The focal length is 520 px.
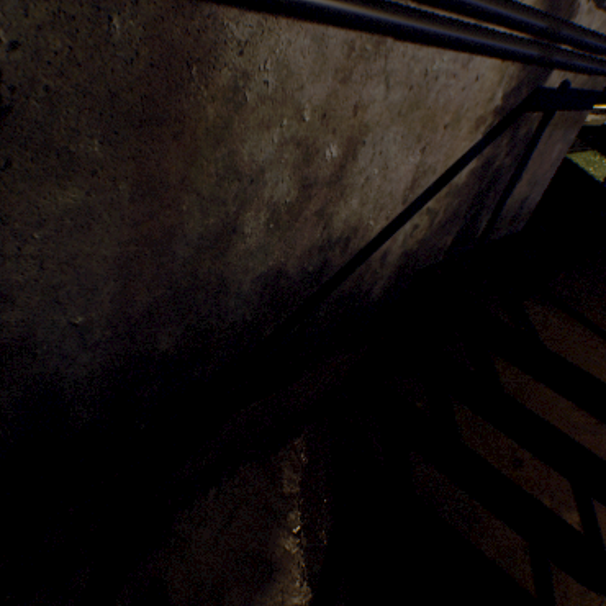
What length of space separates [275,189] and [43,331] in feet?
2.48

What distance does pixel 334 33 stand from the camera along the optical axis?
138 centimetres

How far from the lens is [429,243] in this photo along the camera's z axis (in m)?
2.68

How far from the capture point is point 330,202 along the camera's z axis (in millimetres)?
1810

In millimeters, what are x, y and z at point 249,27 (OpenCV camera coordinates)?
(-121, -607, 1177)

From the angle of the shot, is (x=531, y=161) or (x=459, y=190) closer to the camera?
(x=459, y=190)

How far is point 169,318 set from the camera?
1.52 metres

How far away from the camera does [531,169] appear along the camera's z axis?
3.20 meters

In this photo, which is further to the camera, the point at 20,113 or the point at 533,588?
the point at 533,588

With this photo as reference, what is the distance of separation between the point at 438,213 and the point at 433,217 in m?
0.04

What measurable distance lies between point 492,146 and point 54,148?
213 centimetres

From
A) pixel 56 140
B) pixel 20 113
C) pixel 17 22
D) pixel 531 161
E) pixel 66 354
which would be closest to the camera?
pixel 17 22

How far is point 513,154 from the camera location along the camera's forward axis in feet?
9.33

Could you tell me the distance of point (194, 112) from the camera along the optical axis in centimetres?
119

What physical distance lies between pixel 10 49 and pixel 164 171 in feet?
1.37

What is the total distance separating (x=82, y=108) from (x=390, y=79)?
3.36 ft

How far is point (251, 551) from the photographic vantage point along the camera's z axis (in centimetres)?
188

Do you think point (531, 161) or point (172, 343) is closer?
point (172, 343)

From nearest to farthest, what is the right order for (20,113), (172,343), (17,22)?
1. (17,22)
2. (20,113)
3. (172,343)

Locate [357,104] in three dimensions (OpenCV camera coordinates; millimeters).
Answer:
(160, -597, 1623)

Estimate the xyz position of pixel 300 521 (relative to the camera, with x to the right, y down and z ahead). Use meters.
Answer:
(-0.01, 0.87, 2.06)

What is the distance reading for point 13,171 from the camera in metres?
0.96

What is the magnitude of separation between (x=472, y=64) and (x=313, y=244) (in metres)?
0.89
